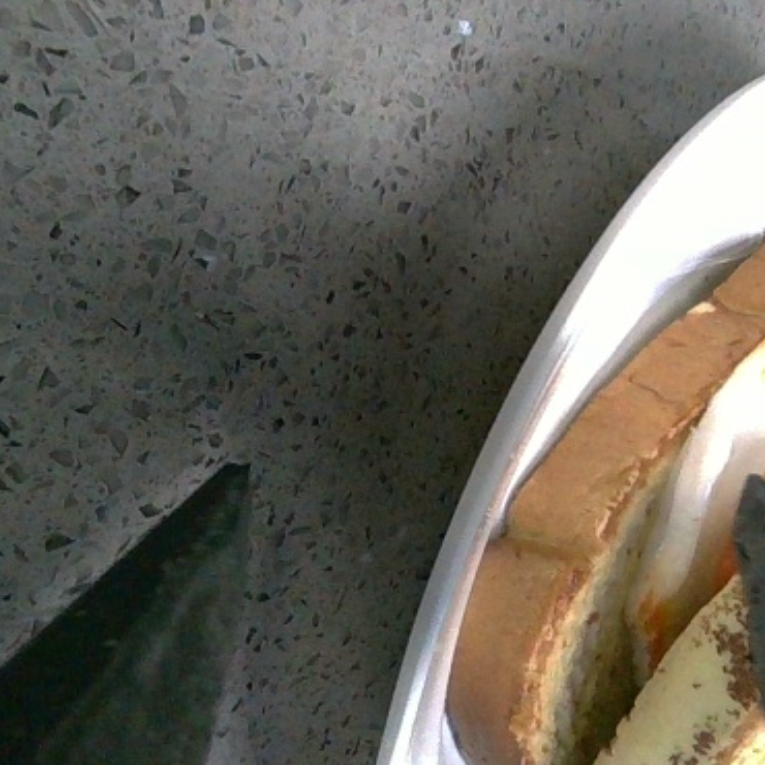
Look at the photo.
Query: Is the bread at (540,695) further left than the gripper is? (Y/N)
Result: N
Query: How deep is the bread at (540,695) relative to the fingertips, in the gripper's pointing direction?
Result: 1.7 cm
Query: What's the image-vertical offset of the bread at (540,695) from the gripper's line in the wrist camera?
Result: 5.5 cm down
